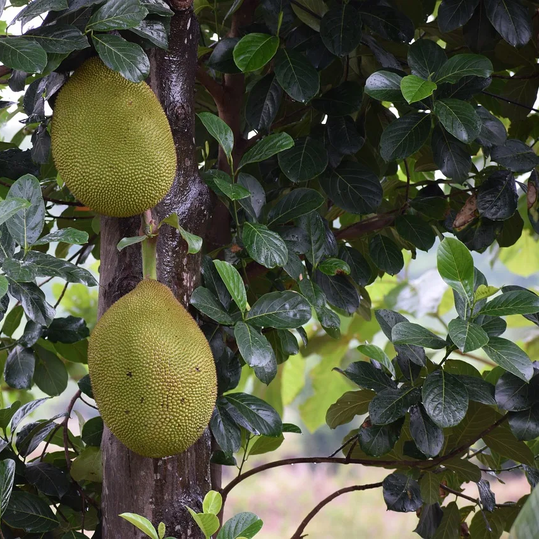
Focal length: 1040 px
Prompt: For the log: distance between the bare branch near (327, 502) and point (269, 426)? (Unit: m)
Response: 0.47 m.

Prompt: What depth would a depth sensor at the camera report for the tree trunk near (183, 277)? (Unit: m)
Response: 2.22 m.

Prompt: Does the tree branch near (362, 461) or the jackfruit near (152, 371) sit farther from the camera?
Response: The tree branch.

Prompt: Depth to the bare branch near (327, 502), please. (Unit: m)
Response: 2.55 m.

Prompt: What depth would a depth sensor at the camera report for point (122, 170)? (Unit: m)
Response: 2.03 m.

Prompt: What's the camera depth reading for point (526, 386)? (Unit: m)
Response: 2.22 m.

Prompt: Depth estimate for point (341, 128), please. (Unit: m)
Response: 2.44 m.

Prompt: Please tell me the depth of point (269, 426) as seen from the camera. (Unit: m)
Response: 2.20 m.

